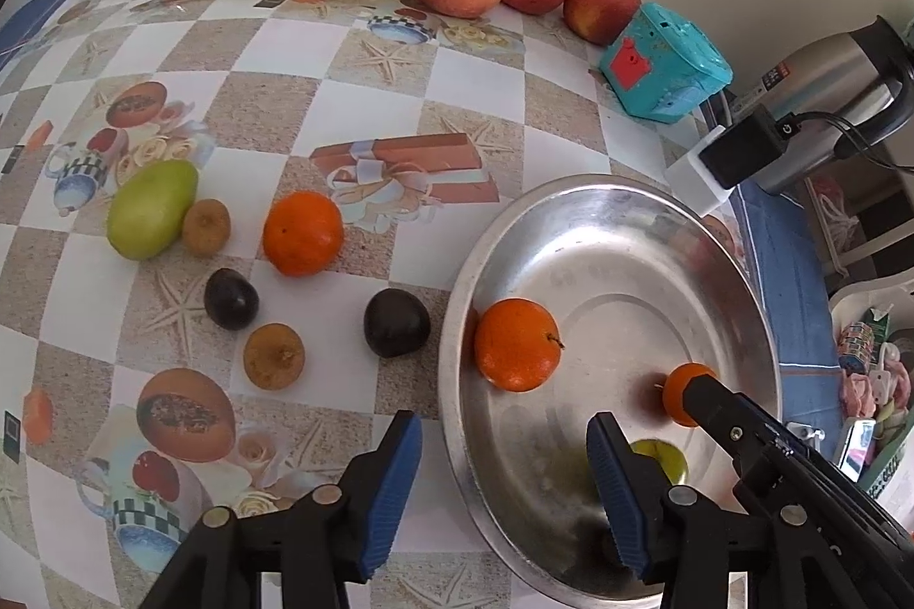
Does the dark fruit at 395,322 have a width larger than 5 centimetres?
No.

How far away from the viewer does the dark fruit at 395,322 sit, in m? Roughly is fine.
0.15 metres.

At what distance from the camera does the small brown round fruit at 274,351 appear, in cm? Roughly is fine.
13 centimetres.

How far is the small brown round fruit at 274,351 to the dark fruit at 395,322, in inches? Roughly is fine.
2 inches.

